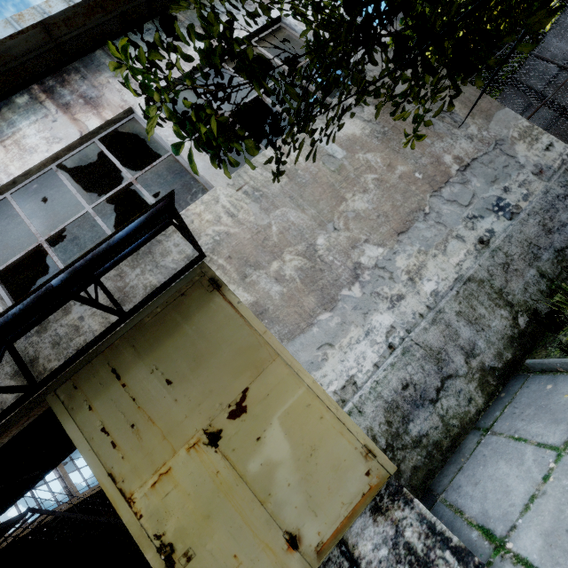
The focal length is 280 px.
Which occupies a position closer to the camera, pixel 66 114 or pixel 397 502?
pixel 397 502

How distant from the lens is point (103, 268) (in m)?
4.46

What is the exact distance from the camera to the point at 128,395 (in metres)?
3.92

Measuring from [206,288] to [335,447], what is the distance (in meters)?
2.88

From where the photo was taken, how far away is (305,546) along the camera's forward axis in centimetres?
338

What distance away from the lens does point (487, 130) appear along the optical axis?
214 inches

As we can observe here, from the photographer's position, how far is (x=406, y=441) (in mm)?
3758

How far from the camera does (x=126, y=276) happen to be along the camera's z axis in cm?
450

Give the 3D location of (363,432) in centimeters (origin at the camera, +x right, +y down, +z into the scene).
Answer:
(105, 197, 377)

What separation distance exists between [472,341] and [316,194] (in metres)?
3.36

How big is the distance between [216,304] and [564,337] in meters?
4.81

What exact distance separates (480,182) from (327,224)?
9.46ft

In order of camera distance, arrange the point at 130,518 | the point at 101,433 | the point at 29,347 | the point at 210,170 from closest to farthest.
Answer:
the point at 130,518 < the point at 101,433 < the point at 29,347 < the point at 210,170

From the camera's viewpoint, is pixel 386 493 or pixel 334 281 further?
pixel 334 281

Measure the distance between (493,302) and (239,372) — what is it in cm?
398

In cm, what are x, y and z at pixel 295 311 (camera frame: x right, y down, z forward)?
(17, 42, 432)

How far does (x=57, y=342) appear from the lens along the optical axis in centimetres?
418

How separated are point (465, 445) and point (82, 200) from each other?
7126 mm

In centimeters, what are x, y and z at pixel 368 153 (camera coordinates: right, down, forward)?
(157, -241, 526)

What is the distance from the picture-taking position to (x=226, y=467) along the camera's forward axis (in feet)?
11.9

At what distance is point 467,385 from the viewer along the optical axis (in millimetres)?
3979

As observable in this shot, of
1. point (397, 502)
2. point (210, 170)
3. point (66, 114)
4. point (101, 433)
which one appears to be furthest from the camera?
point (66, 114)
